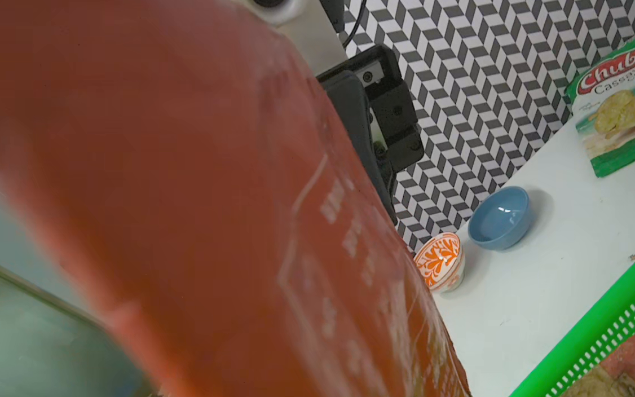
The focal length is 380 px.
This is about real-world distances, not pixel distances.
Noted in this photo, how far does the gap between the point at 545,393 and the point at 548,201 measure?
1.124 feet

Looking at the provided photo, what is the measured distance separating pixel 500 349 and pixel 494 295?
0.086 meters

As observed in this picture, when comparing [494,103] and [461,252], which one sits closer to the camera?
[461,252]

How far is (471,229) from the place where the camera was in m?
0.622

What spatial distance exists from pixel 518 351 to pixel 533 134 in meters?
0.443

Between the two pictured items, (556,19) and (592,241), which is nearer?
(592,241)

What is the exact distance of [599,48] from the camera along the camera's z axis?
66.3 centimetres

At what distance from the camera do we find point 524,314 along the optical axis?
1.522 feet

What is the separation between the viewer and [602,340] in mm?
300

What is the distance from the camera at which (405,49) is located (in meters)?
0.653

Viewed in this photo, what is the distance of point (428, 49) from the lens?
2.148 ft

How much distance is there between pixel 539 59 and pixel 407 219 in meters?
0.371

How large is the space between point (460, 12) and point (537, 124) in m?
0.256

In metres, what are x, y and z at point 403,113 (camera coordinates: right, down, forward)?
(0.061, -0.053, 0.257)

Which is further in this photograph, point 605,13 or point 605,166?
point 605,13

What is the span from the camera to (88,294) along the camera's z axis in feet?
0.156

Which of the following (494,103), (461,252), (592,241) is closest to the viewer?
(592,241)

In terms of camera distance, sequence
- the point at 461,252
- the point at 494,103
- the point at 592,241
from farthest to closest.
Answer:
the point at 494,103
the point at 461,252
the point at 592,241

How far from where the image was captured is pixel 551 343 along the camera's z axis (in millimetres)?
411

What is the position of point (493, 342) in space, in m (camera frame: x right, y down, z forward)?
(0.242, 0.184, 0.476)

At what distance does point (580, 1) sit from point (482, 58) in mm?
197

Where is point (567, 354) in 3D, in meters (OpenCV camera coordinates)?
(0.229, 0.134, 0.307)

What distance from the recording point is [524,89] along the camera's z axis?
0.684 metres
